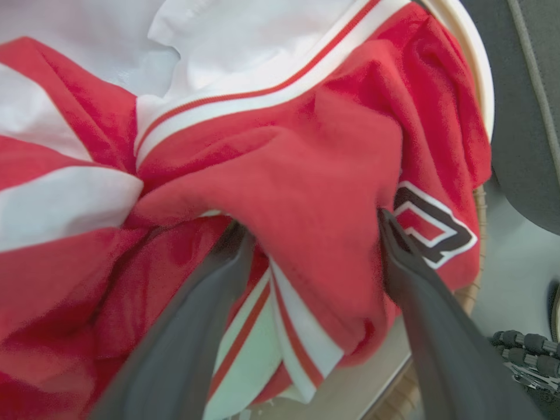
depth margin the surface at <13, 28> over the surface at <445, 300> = 2.1 inches
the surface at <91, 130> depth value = 4.3 inches
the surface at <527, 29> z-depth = 9.1 inches
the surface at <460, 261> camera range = 4.1 inches
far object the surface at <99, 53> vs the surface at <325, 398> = the surface at <99, 53>
